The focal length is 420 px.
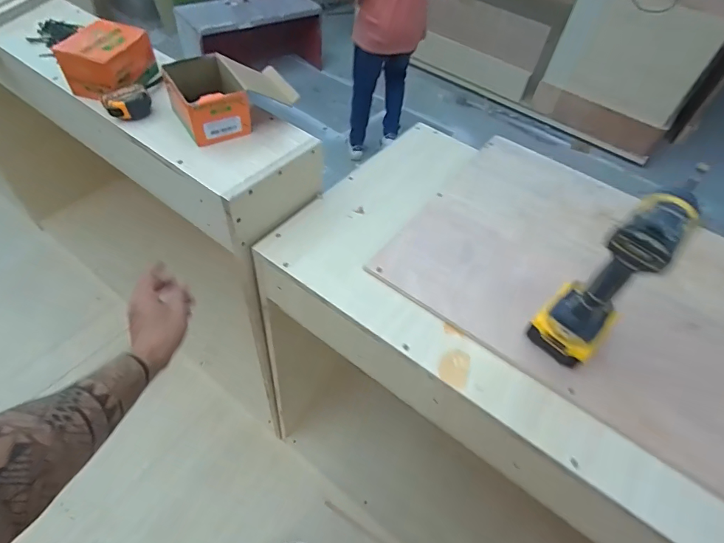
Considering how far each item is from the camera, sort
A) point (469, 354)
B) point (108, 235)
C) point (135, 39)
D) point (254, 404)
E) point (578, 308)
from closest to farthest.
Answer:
point (578, 308), point (469, 354), point (135, 39), point (254, 404), point (108, 235)

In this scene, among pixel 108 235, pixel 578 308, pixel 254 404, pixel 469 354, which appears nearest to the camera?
pixel 578 308

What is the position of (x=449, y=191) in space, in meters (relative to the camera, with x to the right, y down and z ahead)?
(0.163, -0.150, 0.780)

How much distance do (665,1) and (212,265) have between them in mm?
2601

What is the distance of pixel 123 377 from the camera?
476mm

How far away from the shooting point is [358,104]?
2.31 metres

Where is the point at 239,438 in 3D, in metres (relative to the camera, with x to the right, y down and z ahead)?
(-0.415, 0.566, 1.410)

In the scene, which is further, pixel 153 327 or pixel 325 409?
pixel 325 409

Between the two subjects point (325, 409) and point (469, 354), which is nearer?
point (469, 354)

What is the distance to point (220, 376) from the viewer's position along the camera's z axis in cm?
149.8

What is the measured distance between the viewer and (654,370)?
612mm

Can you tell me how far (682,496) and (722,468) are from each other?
8.7cm

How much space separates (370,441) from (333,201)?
2.927 feet

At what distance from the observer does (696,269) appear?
0.77m

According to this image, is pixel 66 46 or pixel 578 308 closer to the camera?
pixel 578 308

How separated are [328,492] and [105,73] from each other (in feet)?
4.02

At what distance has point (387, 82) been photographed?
2.25m

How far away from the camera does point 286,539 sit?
122.8 centimetres

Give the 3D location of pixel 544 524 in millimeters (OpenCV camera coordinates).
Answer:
(520, 720, 1187)

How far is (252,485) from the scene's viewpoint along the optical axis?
133.1cm

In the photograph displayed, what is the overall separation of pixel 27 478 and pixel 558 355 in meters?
0.59

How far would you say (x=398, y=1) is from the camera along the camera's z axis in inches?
72.16

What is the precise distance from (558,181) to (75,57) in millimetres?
866
